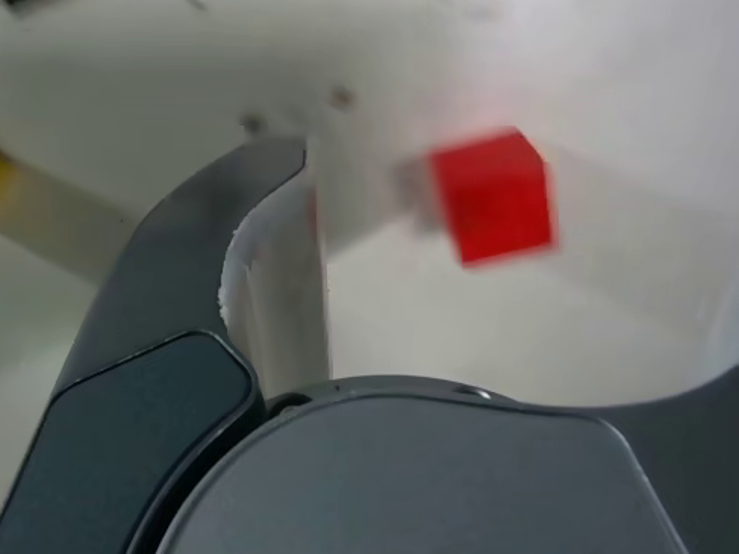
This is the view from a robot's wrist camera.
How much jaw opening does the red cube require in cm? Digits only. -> 4.2
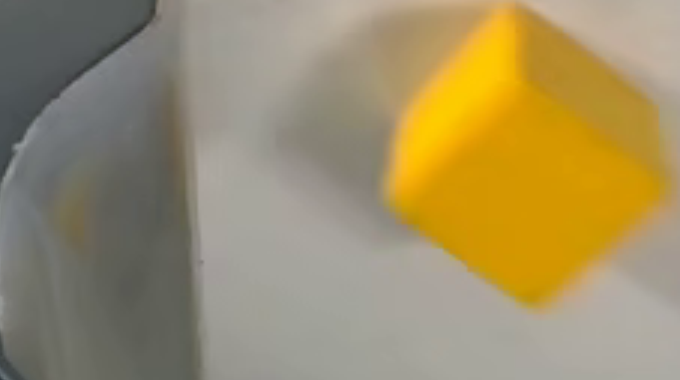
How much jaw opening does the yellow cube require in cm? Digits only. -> 5.3
